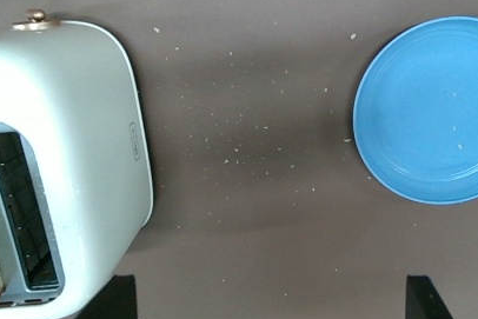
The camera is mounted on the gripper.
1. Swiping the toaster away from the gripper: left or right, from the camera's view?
left
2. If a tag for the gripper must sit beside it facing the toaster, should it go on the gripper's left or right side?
left
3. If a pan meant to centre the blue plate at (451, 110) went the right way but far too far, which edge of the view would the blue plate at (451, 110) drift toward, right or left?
left
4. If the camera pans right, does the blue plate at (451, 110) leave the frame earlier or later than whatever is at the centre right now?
later
